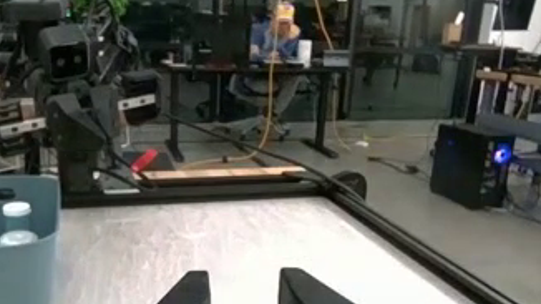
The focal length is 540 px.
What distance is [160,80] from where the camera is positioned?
0.596 meters

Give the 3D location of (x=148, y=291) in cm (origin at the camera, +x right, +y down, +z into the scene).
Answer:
(-11.6, 13.2, 49.5)

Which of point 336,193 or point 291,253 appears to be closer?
point 291,253

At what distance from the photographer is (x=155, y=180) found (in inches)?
31.79

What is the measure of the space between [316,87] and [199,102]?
110.2 cm

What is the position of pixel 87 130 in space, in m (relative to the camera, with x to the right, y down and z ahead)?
(-0.187, -0.022, 0.538)

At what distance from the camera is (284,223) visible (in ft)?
2.316

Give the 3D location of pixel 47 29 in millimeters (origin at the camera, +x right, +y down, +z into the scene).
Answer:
(-227, -125, 539)

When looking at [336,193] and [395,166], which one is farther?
[395,166]

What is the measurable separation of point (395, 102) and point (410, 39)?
0.591m

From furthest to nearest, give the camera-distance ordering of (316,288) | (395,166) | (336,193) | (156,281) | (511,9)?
(395,166)
(511,9)
(336,193)
(156,281)
(316,288)

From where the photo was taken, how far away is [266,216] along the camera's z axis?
2.399 feet

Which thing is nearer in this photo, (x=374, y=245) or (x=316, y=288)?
(x=316, y=288)

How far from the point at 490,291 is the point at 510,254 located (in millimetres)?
2776

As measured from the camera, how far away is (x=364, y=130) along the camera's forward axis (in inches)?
216.29

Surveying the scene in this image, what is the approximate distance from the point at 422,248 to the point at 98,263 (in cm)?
36.0

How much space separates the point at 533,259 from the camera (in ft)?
9.829

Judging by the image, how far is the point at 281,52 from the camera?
4305 mm

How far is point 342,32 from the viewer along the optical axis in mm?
5175

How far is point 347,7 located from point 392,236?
15.501 ft

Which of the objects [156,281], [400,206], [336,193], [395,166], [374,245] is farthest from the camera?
[395,166]

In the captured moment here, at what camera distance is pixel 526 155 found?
12.877ft

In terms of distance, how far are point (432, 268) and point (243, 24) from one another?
3.826 meters
